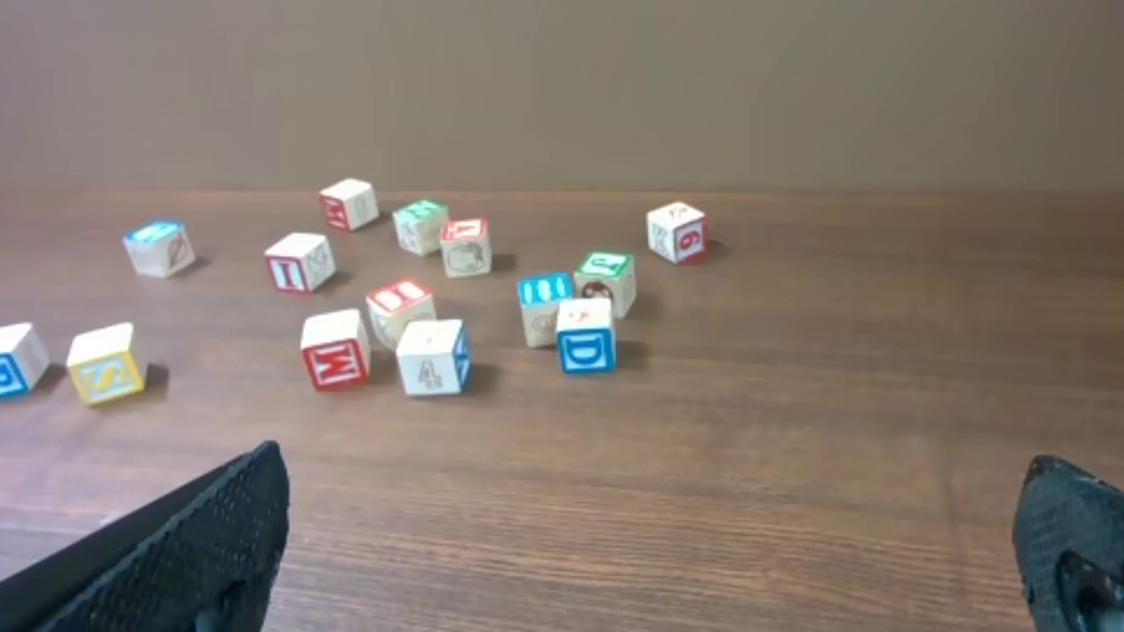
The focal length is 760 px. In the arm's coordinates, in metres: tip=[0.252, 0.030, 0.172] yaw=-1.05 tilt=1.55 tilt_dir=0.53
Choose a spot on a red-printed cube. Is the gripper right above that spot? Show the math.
Red-printed cube: at (336, 350)
Going straight down, the gripper lands: below the picture
Error right in the picture ≈ -0.188 m
Error up in the picture ≈ 0.274 m
Picture right, in the arm's axes = (cos(yaw), sin(yaw)) = (cos(-1.05), sin(-1.05)) = (0.498, -0.867)
Picture up, in the arm's axes = (-sin(yaw), cos(yaw)) = (0.867, 0.498)
Move = error right × picture right + error up × picture up = -0.188 × (0.498, -0.867) + 0.274 × (0.867, 0.498) = (0.144, 0.299) m
New position = tip + move = (0.252, 0.030) + (0.144, 0.299) = (0.396, 0.329) m
Length of the move = √(0.144² + 0.299²) = 0.332 m
Lined up (within 0.02 m)? 0.332 ≥ 0.02, so no
